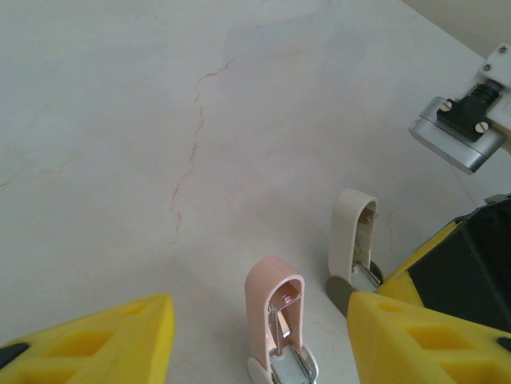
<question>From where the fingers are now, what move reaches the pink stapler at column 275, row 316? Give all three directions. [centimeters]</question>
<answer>Right 0.7 cm; down 4.0 cm; forward 3.4 cm</answer>
